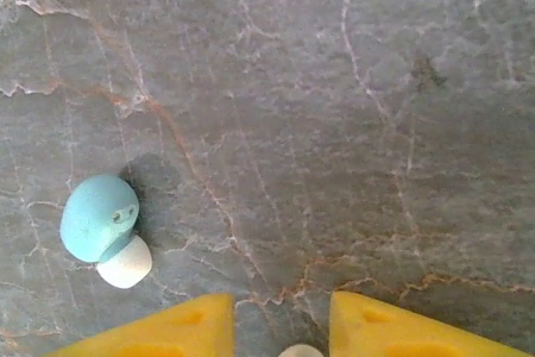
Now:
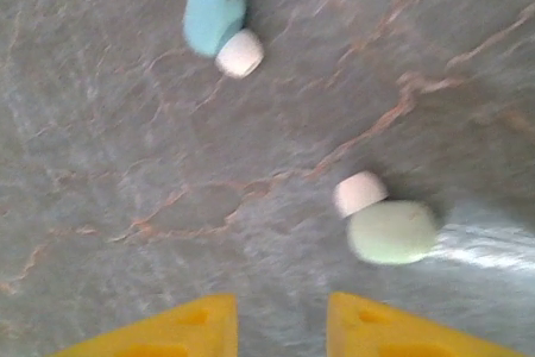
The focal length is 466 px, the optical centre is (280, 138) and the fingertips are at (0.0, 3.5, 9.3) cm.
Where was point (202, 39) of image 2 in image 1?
[82, 246]
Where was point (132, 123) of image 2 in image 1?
[4, 246]
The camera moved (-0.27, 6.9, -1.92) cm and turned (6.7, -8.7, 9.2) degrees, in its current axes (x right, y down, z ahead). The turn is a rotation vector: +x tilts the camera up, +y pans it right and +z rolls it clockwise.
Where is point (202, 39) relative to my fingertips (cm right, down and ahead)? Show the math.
Match in image 1: (82, 246)
Lens distortion: small
With the camera's turn undone = (82, 246) rotated by (-6.7, 8.7, -9.2) degrees = (179, 323)
Parallax in y = 323 - 39 = 284 px
Pixels from centre = 323 - 138 = 185 px
Depth = (focal length * move down - pixels from centre * move ahead) / parallax = (466 * 6.9 - 185 * (-1.92)) / 284 = (3215.4 - (-355.2)) / 284 = 3570.6 / 284 = 12.6 cm
Right of the camera = (x - centre x) * depth / focal length = (202 - 280) * 12.6 / 466 = -2.1 cm
Down from the camera = (y - centre y) * depth / focal length = (39 - 138) * 12.6 / 466 = -2.7 cm
Offset = (right, down, depth) - fingertips = (-2.1, -2.7, 12.6) - (0.0, 3.5, 9.3) = (-2.1, -6.2, 3.3) cm
Between the fingers? no
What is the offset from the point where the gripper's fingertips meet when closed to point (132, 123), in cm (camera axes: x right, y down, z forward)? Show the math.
Match in image 1: (4, 246)
Lens distortion: small
With the camera's turn undone = (4, 246) rotated by (-6.7, 8.7, -9.2) degrees = (107, 332)
Parallax in y = 332 - 123 = 209 px
Pixels from centre = 332 - 138 = 194 px
Depth = (focal length * move down - pixels from centre * move ahead) / parallax = (466 * 6.9 - 194 * (-1.92)) / 209 = (3215.4 - (-372.48)) / 209 = 3587.88 / 209 = 17.2 cm
Right of the camera = (x - centre x) * depth / focal length = (132 - 280) * 17.2 / 466 = -5.5 cm
Down from the camera = (y - centre y) * depth / focal length = (123 - 138) * 17.2 / 466 = -0.6 cm
Offset = (right, down, depth) - fingertips = (-5.5, -0.6, 17.2) - (0.0, 3.5, 9.3) = (-5.5, -4.1, 7.9) cm
Between the fingers? no
